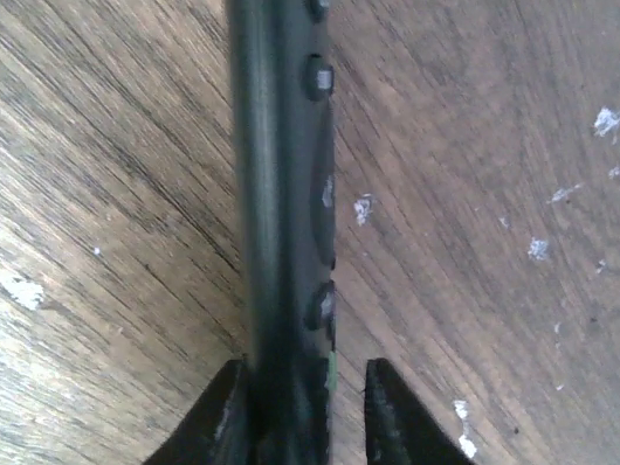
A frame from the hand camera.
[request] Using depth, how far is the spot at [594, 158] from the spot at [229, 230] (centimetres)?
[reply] ~11.3 cm
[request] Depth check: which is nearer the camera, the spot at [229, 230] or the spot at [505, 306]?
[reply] the spot at [229, 230]
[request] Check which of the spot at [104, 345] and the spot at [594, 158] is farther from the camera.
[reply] the spot at [594, 158]
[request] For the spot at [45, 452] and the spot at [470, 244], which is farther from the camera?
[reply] the spot at [470, 244]
